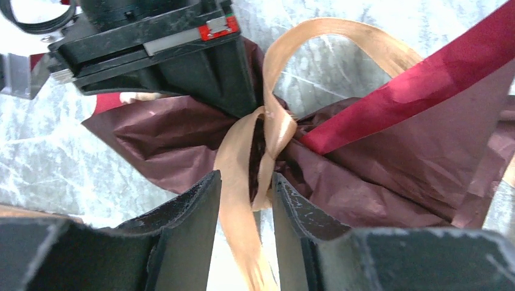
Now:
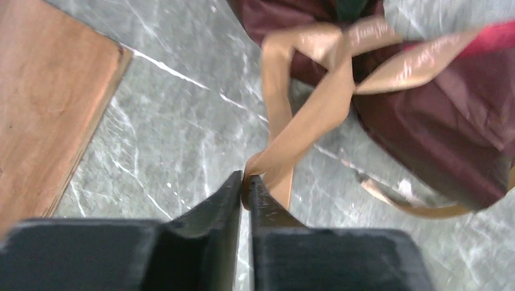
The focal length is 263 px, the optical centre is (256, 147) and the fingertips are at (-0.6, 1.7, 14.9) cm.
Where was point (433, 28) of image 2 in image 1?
[338, 82]
